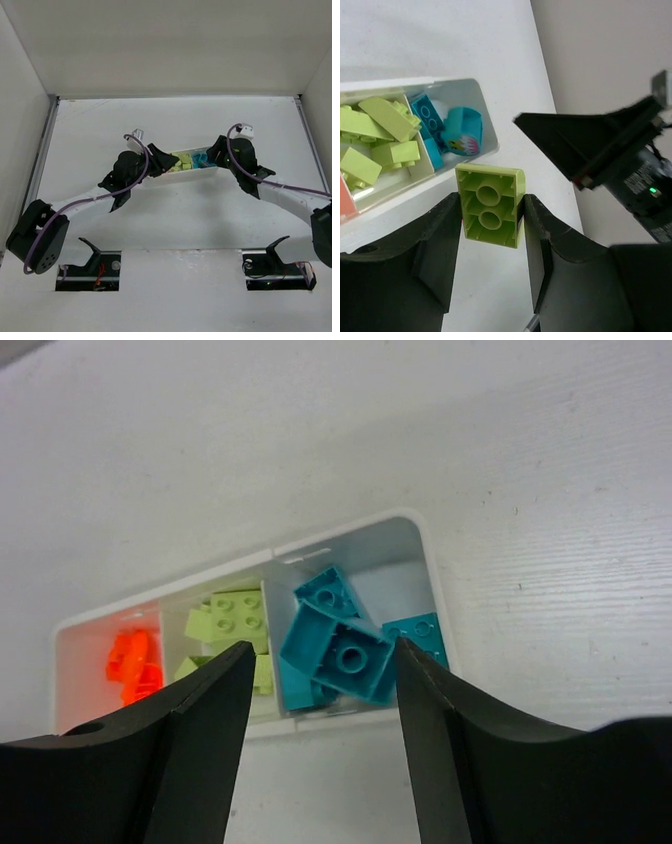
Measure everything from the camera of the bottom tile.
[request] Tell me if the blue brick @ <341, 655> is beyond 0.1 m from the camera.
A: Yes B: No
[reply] A
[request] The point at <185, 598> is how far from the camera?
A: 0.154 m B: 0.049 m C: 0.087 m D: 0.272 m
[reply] D
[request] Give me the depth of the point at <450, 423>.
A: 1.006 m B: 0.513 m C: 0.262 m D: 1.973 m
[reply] C
